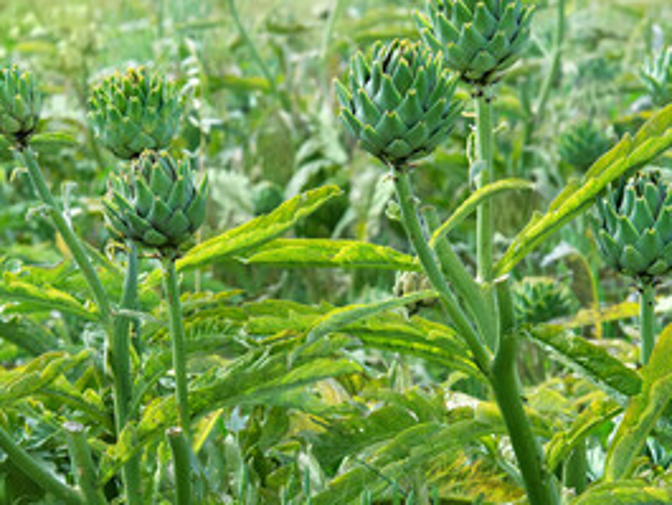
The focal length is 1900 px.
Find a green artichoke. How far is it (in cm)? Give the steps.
Position in the image: (399, 102)
Edge pixels: (379, 44), (417, 158)
Apparent span = √((417 - 379)² + (158 - 44)²) = 120 px
Actual span ≈ 9.3 cm
Depth = focal length × actual span / apparent span = 1900 × 9.3 / 120 = 147.2 cm
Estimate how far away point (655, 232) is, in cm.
155.8
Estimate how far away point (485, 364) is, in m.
1.597
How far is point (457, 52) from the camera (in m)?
1.535
